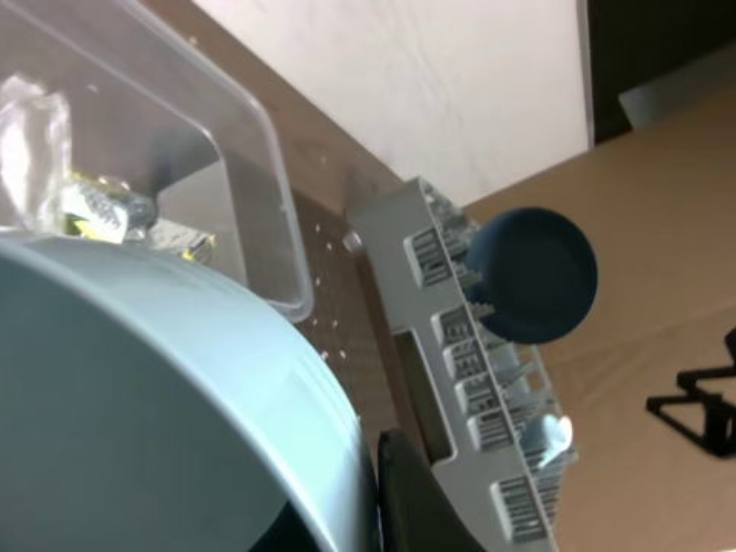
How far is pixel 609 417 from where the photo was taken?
1.01 metres

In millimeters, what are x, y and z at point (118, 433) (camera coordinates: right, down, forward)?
(-60, 38, 120)

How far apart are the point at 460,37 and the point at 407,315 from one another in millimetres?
365

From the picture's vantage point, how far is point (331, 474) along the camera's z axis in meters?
0.07

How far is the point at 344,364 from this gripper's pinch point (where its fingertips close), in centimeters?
36.4

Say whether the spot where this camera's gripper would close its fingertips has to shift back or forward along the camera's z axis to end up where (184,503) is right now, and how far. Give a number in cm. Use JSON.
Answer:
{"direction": "forward", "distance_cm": 2.8}

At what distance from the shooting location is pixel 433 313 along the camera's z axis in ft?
1.85

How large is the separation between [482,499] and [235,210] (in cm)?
42.0

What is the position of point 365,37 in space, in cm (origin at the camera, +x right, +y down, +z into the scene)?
(-0.3, -28.1, 58.5)

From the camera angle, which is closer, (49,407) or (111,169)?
(49,407)

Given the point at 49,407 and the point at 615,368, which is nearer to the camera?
the point at 49,407

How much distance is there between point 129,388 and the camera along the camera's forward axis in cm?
11.7

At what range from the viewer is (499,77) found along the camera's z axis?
74.7 centimetres

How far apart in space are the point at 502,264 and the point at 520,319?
0.09 meters

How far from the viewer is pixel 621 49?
85.4 centimetres

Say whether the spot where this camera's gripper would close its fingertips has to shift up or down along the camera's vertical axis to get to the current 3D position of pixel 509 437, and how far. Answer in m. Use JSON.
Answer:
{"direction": "down", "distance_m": 0.137}

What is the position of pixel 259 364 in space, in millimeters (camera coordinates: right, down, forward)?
(-17, 14, 77)

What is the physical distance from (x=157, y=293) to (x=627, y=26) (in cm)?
94.6

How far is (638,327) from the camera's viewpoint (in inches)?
39.61

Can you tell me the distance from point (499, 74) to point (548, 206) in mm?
460

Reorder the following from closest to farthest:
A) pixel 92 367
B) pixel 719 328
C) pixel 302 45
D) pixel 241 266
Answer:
pixel 92 367 → pixel 241 266 → pixel 302 45 → pixel 719 328

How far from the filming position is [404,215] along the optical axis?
59.0 cm

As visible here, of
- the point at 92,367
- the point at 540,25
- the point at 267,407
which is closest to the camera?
the point at 267,407

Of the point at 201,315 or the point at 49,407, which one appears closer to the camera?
the point at 201,315

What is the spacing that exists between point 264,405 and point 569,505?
1141mm

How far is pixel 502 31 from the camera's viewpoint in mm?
653

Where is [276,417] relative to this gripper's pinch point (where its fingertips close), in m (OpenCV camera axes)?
(-0.012, -0.014, -0.026)
